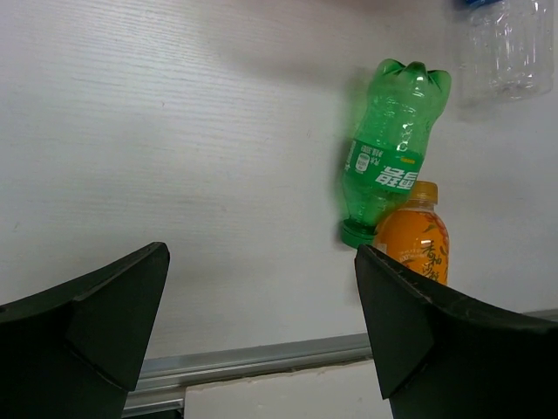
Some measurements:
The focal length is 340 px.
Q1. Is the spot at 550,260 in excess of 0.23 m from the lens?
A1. Yes

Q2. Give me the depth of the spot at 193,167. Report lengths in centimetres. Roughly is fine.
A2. 27 cm

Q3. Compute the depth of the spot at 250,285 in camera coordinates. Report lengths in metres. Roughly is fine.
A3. 0.31 m

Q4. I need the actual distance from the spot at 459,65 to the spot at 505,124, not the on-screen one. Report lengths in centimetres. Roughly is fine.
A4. 10 cm

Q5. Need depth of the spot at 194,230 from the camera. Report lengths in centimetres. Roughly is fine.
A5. 28 cm

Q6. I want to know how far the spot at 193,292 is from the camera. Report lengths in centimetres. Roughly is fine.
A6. 29 cm

